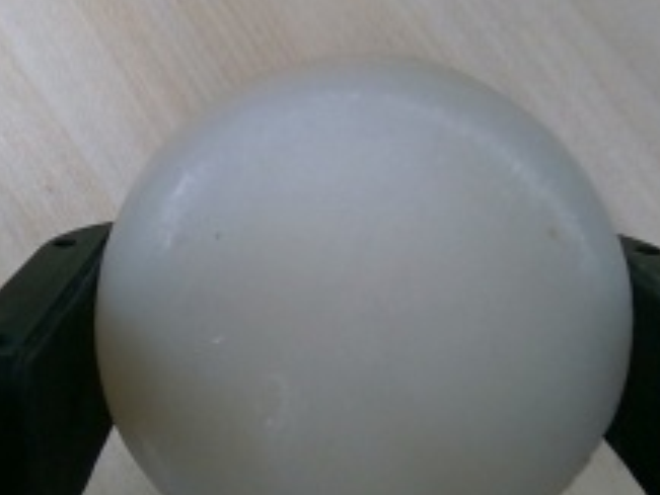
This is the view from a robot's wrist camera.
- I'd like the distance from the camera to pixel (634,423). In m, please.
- Depth: 0.086 meters.
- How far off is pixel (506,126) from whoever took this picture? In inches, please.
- 2.9 inches from the camera.
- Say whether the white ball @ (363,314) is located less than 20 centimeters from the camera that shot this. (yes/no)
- yes
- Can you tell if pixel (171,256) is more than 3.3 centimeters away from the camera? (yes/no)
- yes
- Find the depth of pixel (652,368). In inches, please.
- Its depth is about 3.2 inches.
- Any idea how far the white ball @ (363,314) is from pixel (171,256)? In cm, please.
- Around 2.2 centimeters.
